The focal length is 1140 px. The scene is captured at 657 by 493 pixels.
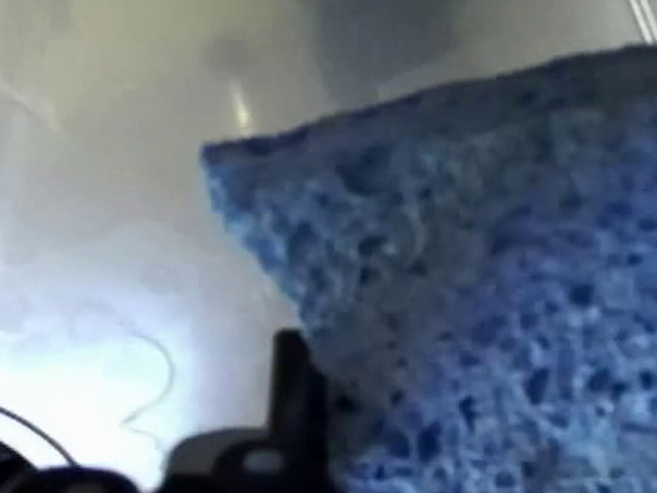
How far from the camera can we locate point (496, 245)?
13.5 centimetres

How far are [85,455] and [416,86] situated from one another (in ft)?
0.545

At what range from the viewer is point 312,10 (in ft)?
1.038

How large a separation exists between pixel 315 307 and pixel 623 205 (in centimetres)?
3.9

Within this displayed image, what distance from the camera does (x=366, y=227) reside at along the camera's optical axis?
134mm

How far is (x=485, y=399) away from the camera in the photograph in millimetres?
145

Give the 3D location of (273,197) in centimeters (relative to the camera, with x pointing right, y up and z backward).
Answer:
(-0.6, 0.6, -13.3)

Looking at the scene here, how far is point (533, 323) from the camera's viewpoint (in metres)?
0.140

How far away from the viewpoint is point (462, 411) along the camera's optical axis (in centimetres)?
14.7

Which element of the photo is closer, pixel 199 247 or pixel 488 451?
pixel 488 451

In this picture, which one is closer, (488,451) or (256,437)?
(256,437)

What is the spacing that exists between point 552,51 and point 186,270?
0.415ft

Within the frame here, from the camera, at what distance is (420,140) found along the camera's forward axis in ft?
0.429

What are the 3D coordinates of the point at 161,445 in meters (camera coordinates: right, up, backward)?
(-0.056, -0.067, -0.377)

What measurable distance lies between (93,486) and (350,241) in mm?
42

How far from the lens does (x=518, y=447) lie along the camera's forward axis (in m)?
0.149

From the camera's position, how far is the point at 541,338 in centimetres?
14.1

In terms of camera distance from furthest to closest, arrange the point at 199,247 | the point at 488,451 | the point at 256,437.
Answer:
1. the point at 199,247
2. the point at 488,451
3. the point at 256,437

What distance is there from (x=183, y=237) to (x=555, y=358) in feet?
0.709

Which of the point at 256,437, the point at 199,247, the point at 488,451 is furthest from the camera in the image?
the point at 199,247

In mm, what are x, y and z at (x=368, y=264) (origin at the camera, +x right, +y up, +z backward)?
(5, -2, -137)

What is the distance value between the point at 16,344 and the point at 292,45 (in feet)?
0.432

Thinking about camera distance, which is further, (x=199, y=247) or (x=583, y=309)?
(x=199, y=247)
